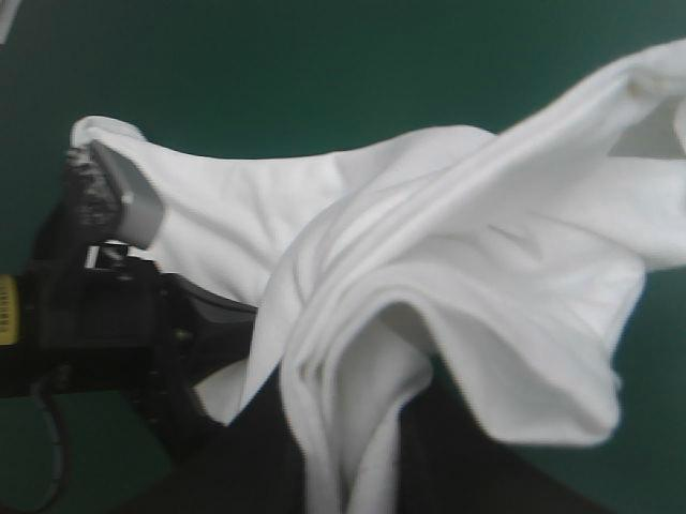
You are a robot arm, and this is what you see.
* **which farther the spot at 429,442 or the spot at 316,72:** The spot at 316,72
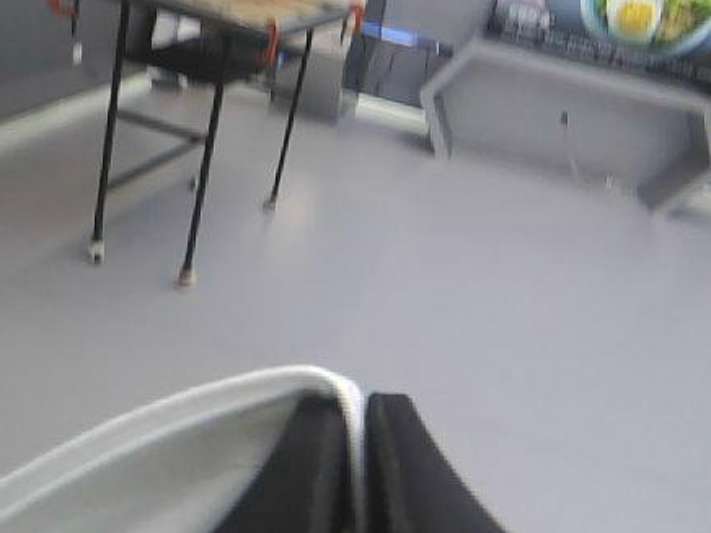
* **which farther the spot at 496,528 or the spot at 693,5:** The spot at 693,5
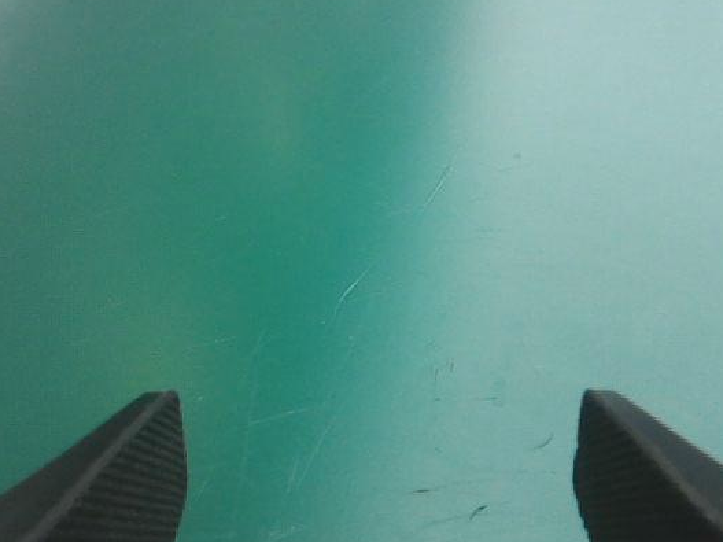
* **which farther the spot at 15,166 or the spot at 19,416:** The spot at 15,166
